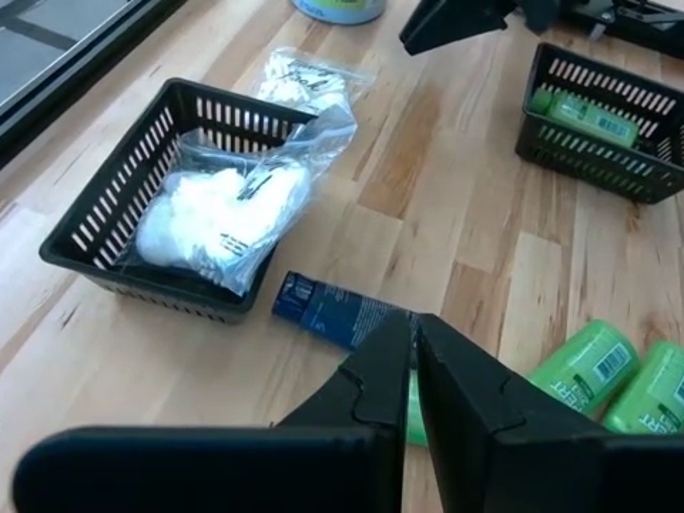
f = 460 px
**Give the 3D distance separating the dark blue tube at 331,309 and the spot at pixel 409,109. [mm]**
Around 230 millimetres, point to point.

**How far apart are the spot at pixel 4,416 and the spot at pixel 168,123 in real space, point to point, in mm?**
Close to 201 millimetres.

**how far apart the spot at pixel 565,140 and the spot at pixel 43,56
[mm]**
Estimated: 1937 millimetres.

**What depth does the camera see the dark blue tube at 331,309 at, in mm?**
The depth is 279 millimetres.

